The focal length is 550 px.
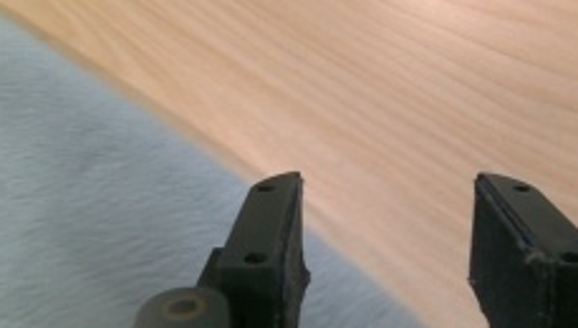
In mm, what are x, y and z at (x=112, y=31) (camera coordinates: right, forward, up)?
(-77, 253, 59)

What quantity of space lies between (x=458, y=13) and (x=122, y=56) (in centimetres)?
14.1

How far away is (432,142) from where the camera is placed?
18.3 centimetres

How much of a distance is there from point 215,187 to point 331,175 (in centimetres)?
3.9

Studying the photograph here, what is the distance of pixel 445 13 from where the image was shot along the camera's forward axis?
8.59 inches

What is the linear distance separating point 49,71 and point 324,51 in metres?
0.11

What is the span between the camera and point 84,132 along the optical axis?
0.699 ft

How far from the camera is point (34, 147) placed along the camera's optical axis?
0.21 m

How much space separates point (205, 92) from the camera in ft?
0.71

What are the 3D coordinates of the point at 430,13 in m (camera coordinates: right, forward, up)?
(0.058, 0.220, 0.061)

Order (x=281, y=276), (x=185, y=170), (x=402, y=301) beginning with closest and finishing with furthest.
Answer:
(x=281, y=276)
(x=402, y=301)
(x=185, y=170)

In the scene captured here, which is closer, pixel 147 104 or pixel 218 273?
pixel 218 273

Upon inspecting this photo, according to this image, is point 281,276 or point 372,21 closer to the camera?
point 281,276

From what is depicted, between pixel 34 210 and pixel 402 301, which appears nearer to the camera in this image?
pixel 402 301

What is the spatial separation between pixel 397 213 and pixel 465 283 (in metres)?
0.03

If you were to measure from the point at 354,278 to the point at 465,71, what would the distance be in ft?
0.30

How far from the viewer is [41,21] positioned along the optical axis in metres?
0.27

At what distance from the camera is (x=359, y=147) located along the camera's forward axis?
187mm

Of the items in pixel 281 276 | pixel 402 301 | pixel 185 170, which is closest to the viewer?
pixel 281 276

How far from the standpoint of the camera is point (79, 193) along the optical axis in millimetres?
197

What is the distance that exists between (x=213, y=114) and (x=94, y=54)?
72 millimetres

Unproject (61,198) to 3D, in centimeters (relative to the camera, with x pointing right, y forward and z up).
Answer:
(-7.8, 19.7, -1.2)

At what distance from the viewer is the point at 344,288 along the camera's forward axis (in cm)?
15.2
